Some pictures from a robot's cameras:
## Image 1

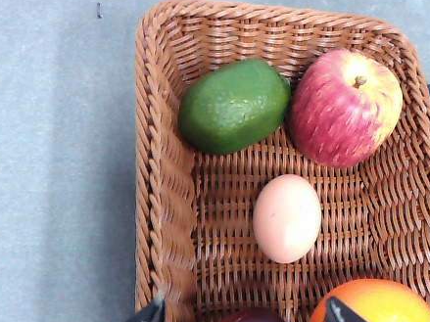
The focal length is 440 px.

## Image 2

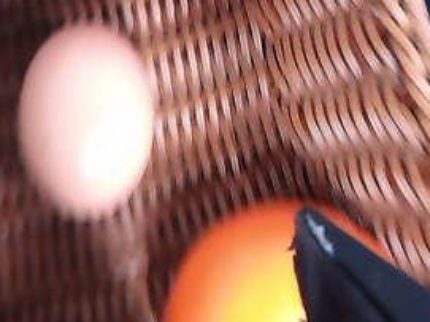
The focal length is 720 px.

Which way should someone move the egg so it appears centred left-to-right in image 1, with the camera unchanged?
Left

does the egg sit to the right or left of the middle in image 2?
Left

